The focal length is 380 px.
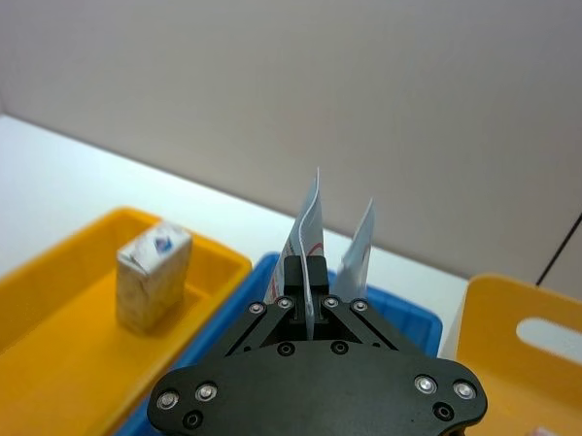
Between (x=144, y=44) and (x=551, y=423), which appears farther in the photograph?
(x=144, y=44)

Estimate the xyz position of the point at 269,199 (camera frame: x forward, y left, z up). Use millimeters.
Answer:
(545, 31, 26)

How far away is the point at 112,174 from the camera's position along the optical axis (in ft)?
1.88

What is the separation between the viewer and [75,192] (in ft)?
1.73

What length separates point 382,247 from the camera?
50.6 cm

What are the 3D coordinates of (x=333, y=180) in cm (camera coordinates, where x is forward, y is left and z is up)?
(48.3, -5.4, 4.8)

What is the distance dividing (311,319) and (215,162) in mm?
433

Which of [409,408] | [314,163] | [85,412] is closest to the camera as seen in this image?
[409,408]

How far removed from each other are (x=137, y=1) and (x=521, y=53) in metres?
0.43

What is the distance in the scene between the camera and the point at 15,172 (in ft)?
1.80

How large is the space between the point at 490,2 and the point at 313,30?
0.16m

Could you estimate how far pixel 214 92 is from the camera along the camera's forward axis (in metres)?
0.48

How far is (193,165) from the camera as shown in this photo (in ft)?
1.86

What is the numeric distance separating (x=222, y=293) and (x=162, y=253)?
58mm

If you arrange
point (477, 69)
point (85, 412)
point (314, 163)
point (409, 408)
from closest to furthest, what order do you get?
1. point (409, 408)
2. point (85, 412)
3. point (477, 69)
4. point (314, 163)

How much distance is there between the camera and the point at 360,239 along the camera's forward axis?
240mm

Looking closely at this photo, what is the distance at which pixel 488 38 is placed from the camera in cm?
33.4

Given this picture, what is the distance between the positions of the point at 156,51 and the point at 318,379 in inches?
19.37

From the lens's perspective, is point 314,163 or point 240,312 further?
point 314,163

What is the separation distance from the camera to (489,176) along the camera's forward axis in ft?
1.30

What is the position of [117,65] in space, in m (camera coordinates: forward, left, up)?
(0.526, 0.241, 0.212)

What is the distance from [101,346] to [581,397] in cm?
42.1

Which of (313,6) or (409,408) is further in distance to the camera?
(313,6)
